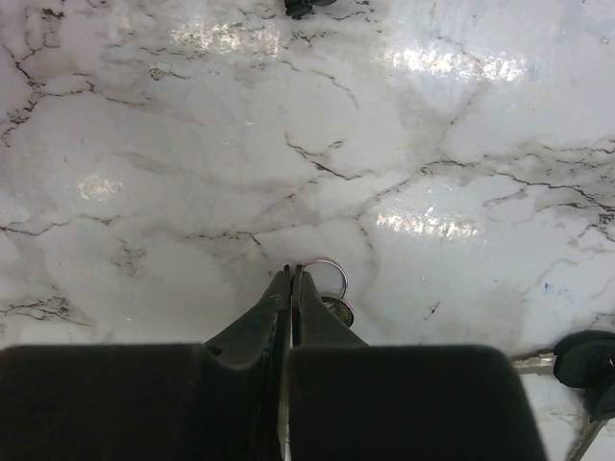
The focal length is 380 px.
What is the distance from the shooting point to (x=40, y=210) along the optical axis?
0.148 m

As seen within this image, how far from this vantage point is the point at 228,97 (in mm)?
130

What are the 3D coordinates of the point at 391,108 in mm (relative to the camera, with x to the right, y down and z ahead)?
(28, -43, 129)

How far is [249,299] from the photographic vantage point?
0.517 ft

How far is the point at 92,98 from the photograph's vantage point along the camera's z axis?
0.132 m

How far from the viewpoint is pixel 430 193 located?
0.456 feet

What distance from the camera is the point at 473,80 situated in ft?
0.411

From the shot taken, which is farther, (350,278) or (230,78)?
(350,278)

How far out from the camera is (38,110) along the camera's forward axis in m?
0.134

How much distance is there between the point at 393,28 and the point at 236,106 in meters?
0.058

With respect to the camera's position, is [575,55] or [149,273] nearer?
[575,55]

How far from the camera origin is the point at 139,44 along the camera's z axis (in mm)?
126

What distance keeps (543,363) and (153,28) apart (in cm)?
19.9

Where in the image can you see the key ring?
[325,274]

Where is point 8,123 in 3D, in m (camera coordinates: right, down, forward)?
(-0.110, -0.040, 0.136)

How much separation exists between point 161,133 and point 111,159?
0.023 meters

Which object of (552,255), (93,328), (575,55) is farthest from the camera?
(93,328)
